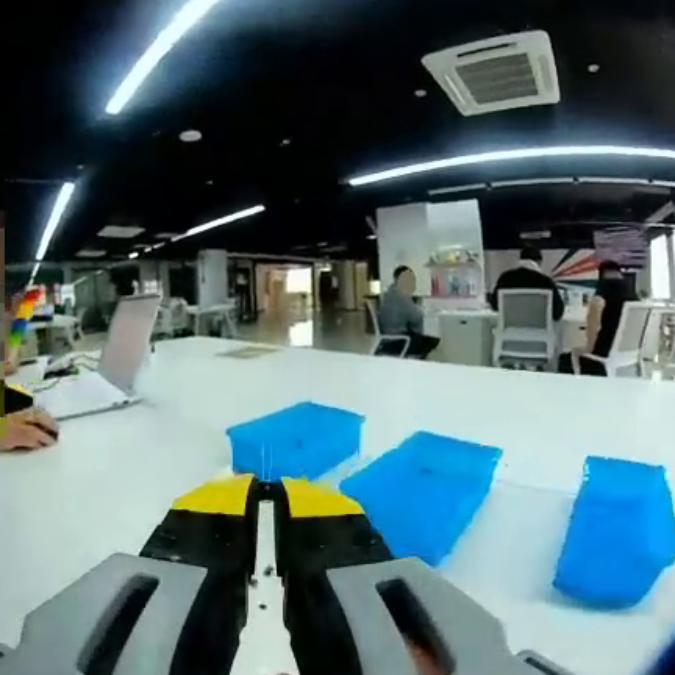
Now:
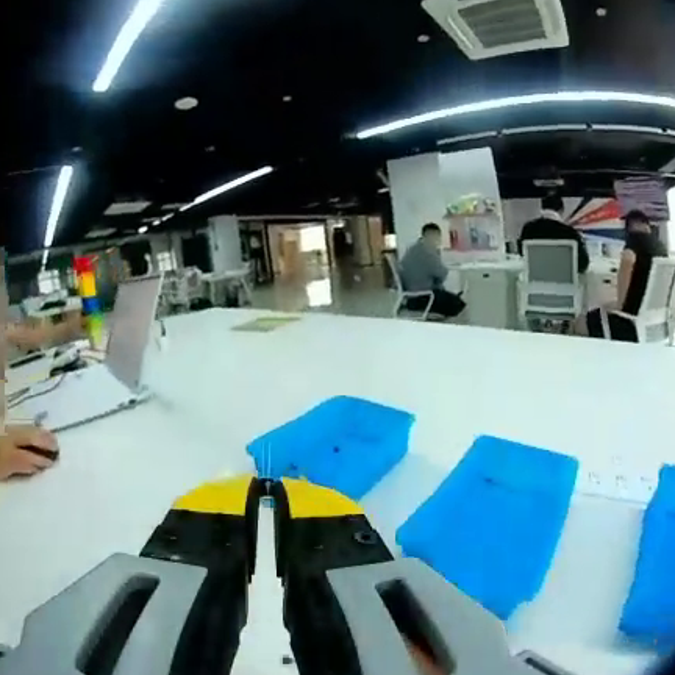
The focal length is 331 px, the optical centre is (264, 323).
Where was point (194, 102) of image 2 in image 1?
[198, 135]
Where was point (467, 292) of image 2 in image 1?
[445, 338]
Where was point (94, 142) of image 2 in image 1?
[98, 163]
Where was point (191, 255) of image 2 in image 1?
[178, 286]
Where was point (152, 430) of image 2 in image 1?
[143, 424]
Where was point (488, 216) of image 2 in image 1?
[470, 266]
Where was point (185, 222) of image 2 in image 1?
[175, 253]
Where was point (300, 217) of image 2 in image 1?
[289, 258]
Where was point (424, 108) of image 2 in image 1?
[417, 159]
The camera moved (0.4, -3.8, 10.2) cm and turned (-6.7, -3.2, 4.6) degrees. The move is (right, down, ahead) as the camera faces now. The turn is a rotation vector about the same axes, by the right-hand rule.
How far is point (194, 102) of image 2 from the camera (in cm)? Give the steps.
In image 1: (198, 135)
Lens distortion: too large to triangulate
Depth ≈ 261.9 cm
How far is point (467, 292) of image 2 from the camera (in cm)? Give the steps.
In image 1: (445, 338)
Lens distortion: too large to triangulate
Depth ≈ 258.0 cm
